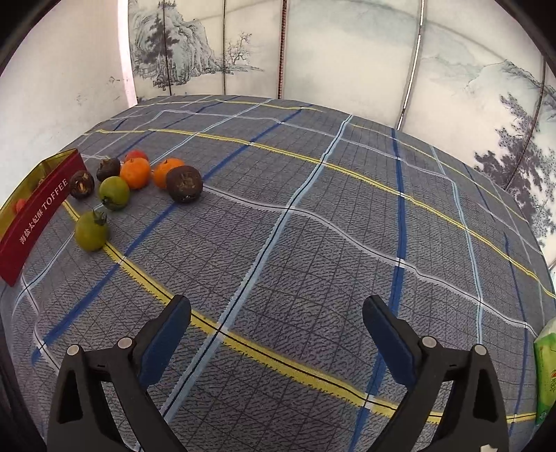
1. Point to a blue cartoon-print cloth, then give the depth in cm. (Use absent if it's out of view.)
absent
2. Tell me the distance from the viewpoint to the checked cloth at (313,243). I need it in cm. Leave out the unit. (Use absent if it's out of view.)
16.4
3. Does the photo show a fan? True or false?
False.
4. Who's farther from the camera here, the spot at (217,161) or the spot at (278,238)?
spot at (217,161)
5. Can you estimate how far the spot at (270,66) is from the spot at (164,79) in cm? Leave out the unit.
94.0
